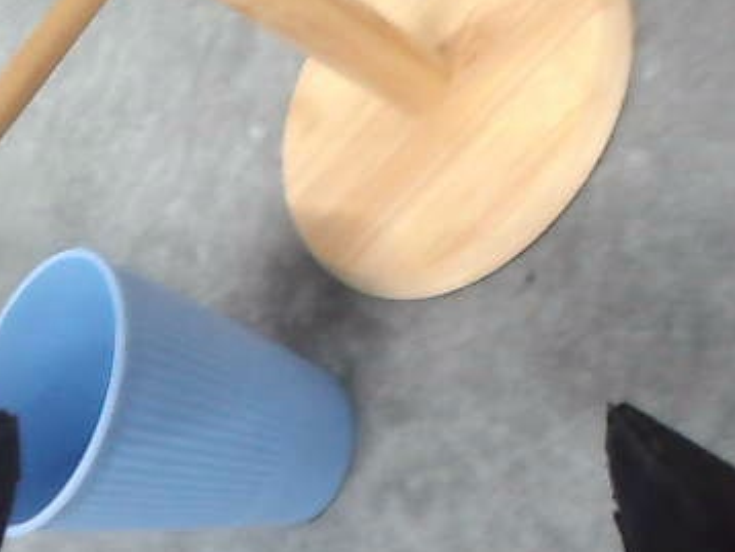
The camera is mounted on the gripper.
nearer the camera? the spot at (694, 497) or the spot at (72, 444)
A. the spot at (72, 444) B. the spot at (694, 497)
B
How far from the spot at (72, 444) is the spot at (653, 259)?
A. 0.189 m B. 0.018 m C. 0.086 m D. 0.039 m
A
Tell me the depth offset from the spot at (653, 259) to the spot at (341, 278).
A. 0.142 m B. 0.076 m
B
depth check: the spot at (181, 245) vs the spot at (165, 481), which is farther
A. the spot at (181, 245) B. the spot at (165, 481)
A
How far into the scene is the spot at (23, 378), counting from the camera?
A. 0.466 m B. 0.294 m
B
